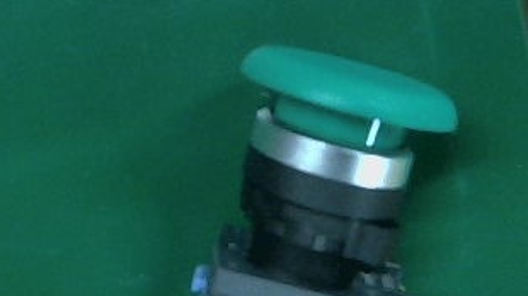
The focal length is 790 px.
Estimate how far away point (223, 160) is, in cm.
15.9
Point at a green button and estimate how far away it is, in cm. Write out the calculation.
Pixel: (346, 102)
Edge pixels: (246, 76), (452, 130)
Size in the image = sqrt((452 - 246)^2 + (130 - 76)^2) = 213 px
Actual size ≈ 3.6 cm
Depth = focal length * actual size / size in the image = 790 * 3.6 / 213 = 13.4 cm
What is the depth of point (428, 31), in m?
0.155
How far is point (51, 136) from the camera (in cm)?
15.9
